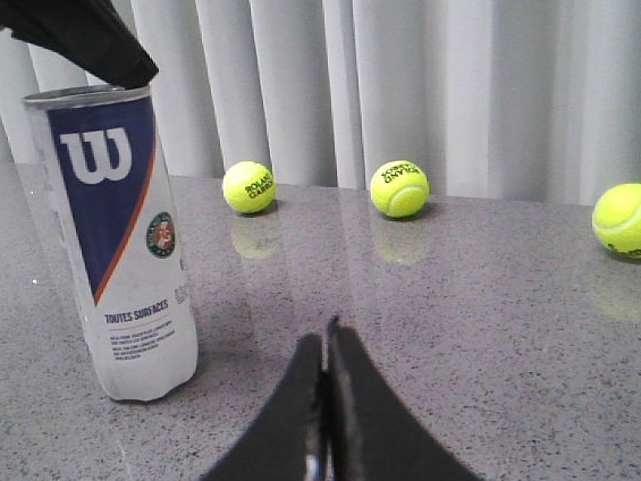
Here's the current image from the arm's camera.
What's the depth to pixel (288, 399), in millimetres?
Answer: Pixel (288, 399) sits 86 millimetres from the camera.
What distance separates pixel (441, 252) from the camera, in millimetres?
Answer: The estimated depth of pixel (441, 252) from the camera is 560 millimetres.
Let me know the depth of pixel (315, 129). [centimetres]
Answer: Pixel (315, 129) sits 80.3 centimetres from the camera.
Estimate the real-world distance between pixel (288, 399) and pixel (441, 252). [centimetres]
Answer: The segment joining pixel (288, 399) and pixel (441, 252) has a length of 49.0 centimetres.
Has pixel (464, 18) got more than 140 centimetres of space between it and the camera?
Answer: No
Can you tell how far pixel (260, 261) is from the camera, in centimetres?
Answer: In camera coordinates, pixel (260, 261) has a depth of 58.7 centimetres.
